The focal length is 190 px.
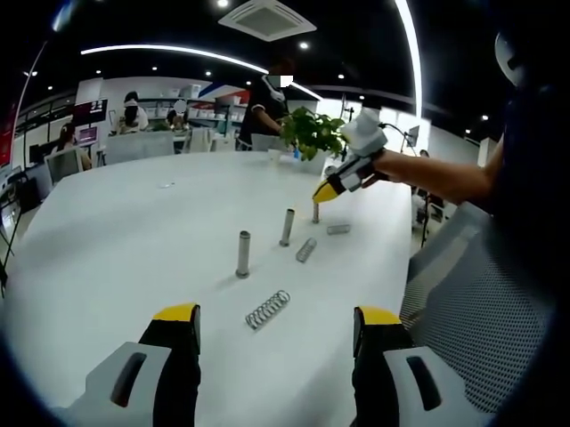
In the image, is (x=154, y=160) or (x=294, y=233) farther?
(x=154, y=160)

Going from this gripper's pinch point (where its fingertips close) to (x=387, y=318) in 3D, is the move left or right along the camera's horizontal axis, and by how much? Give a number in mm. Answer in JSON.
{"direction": "right", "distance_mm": 55}

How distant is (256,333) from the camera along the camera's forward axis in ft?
0.491

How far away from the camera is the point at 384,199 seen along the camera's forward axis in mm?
708

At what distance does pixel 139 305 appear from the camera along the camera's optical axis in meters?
0.137

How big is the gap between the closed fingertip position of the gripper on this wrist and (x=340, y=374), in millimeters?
89

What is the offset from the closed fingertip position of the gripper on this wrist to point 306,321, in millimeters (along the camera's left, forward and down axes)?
(-22, 54, 45)

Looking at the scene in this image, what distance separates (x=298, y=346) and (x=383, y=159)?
305 millimetres

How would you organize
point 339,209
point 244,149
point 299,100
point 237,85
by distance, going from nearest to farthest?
point 339,209, point 244,149, point 237,85, point 299,100

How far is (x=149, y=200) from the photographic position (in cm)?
35.2

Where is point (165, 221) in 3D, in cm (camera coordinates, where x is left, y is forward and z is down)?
(20.7, 29.0, 0.4)

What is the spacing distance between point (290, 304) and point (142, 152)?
1195 mm

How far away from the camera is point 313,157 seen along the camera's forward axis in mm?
853

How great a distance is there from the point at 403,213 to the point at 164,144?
1.334 metres

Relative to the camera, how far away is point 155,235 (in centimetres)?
24.9

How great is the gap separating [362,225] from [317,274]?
0.235 metres

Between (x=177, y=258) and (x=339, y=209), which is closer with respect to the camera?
(x=177, y=258)

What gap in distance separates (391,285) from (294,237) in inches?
7.05

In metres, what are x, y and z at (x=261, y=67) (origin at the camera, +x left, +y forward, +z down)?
(0.483, 3.364, -3.638)

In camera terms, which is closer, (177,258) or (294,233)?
(177,258)

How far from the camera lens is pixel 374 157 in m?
0.285

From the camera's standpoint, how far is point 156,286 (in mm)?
166

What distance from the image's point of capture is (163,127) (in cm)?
290.3

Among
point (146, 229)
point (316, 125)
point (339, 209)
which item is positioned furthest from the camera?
point (316, 125)

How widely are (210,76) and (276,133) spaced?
13.465 ft

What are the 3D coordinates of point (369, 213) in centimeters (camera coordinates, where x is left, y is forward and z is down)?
(-25.3, 50.3, -1.7)

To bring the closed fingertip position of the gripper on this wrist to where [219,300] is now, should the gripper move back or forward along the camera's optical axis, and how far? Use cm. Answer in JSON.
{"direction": "forward", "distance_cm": 6.1}
